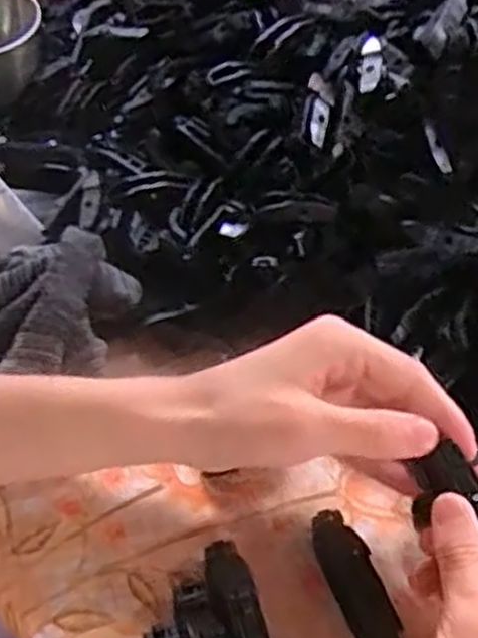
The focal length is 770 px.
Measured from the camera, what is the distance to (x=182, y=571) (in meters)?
0.362

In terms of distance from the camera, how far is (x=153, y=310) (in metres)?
0.435

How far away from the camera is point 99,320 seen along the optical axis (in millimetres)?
428

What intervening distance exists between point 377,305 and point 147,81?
21.7 centimetres

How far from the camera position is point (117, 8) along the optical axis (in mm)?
572

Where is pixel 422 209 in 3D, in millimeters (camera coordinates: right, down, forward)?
(109, -65, 467)

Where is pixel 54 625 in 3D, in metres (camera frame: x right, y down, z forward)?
(-0.083, 0.138, 0.336)

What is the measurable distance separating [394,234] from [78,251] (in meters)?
0.188

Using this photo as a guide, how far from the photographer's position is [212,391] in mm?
339

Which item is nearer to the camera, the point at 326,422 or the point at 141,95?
the point at 326,422

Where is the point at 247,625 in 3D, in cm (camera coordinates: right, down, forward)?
(0.4, 13.4, 33.2)

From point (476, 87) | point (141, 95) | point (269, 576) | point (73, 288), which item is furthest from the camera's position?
point (141, 95)

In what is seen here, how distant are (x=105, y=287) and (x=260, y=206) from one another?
103mm

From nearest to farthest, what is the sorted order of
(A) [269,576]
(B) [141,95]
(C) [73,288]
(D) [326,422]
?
(D) [326,422], (A) [269,576], (C) [73,288], (B) [141,95]

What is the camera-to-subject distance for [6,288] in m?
0.405

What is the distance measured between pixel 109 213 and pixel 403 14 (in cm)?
26.2

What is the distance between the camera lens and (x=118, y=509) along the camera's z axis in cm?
38.0

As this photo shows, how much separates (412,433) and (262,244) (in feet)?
0.533

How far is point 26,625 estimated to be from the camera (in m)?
0.337

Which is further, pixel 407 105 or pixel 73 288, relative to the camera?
pixel 407 105

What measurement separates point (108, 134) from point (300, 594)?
307mm

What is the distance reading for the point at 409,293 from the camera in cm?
46.6
